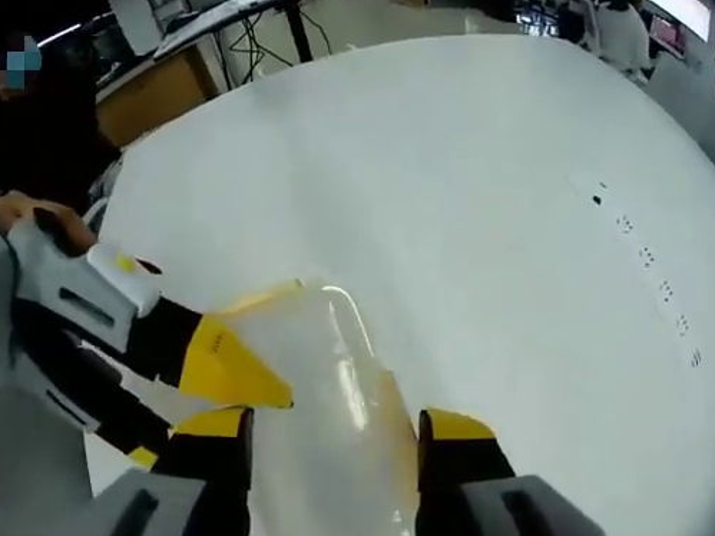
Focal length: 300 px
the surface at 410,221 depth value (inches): 10
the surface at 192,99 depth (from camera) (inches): 57
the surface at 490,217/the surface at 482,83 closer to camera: surface at 490,217
